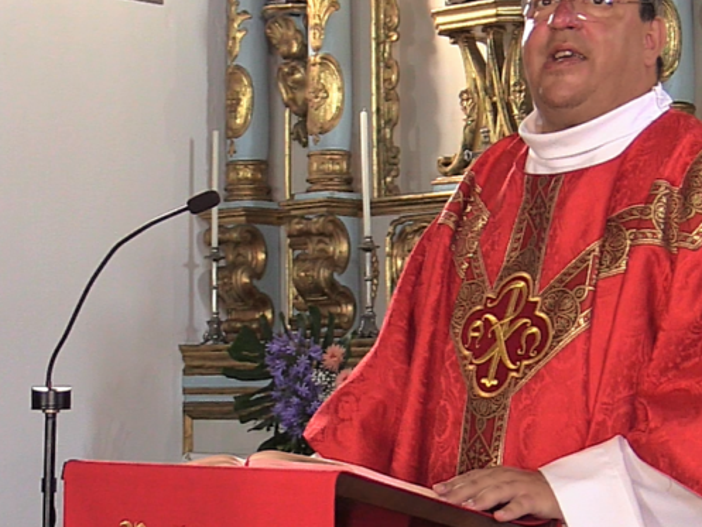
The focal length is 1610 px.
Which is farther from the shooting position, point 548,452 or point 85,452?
point 85,452

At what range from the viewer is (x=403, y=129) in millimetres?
5931

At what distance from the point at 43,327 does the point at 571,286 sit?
11.0 feet

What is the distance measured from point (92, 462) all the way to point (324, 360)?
9.05 feet

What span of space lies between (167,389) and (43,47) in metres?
1.35

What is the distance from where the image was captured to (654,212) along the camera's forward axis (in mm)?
2577

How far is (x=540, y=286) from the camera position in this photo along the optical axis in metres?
2.70

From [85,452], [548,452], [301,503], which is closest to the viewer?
[301,503]

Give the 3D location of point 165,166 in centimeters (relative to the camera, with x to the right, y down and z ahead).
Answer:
(-70, -37, 614)

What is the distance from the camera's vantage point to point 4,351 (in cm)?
558

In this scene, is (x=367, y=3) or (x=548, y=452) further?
(x=367, y=3)

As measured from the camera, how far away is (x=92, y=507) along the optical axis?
2.14 metres

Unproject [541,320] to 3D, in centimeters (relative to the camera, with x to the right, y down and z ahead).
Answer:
(32, 9, 266)

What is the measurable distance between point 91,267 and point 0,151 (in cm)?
53

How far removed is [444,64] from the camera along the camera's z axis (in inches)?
229

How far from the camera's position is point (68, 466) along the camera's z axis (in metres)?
2.17

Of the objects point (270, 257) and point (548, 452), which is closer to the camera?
point (548, 452)

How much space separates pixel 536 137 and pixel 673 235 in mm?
369

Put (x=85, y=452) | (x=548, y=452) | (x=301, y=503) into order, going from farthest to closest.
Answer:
(x=85, y=452) → (x=548, y=452) → (x=301, y=503)

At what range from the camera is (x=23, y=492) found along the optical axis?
560 cm

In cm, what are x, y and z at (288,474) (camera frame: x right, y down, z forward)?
(-7, 25, 192)

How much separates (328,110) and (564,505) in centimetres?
382

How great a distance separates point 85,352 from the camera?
5836 mm
